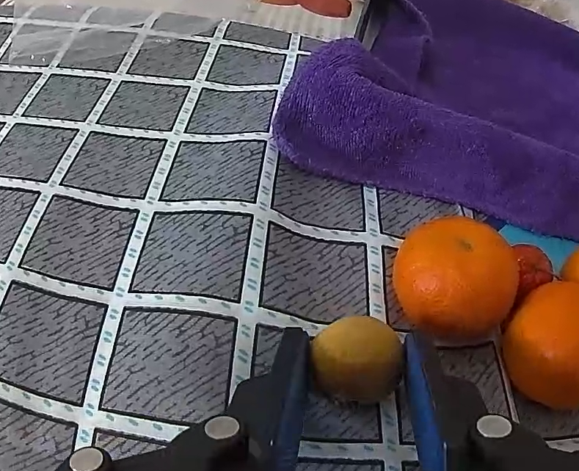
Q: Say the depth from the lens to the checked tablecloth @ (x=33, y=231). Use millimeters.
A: Maybe 144 mm.
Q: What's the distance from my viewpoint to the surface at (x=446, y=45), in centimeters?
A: About 27.5 cm.
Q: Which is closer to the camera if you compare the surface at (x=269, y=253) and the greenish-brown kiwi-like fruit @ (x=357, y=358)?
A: The greenish-brown kiwi-like fruit @ (x=357, y=358) is the nearer one.
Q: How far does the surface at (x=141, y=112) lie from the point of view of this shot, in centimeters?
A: Approximately 19.2 cm.
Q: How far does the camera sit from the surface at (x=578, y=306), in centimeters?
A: The camera is 11.3 cm from the surface at (x=578, y=306).
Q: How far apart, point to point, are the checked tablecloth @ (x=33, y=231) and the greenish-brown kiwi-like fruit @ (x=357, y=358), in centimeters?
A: About 11.9 cm apart.
